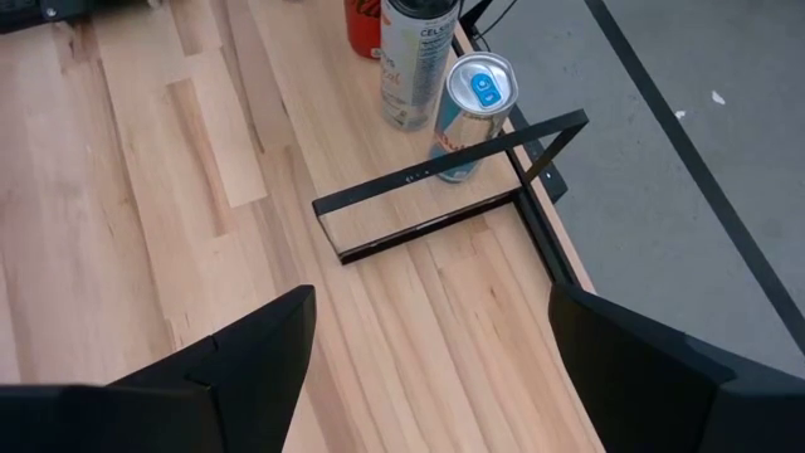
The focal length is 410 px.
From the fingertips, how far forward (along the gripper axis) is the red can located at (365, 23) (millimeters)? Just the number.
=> 338
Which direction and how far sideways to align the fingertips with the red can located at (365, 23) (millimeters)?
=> left: 43
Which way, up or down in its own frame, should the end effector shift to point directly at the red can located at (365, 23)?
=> up
